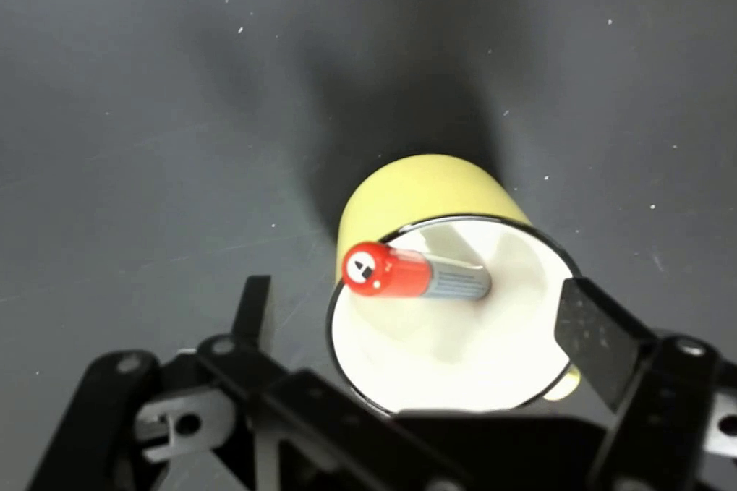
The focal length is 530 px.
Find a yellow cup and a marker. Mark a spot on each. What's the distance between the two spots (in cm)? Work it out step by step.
Yellow cup: at (423, 188), depth: about 21.0 cm
Marker: at (385, 271), depth: about 16.1 cm
Difference across the image: about 3.6 cm
Depth difference = 21.0 - 16.1 = 4.9 cm
Total distance = sqrt(difference across the image^2 + depth difference^2) = sqrt(3.6^2 + 4.9^2) = 6.1 cm
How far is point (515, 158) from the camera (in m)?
0.26
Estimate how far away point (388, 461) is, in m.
0.07
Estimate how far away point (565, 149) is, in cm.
25.2
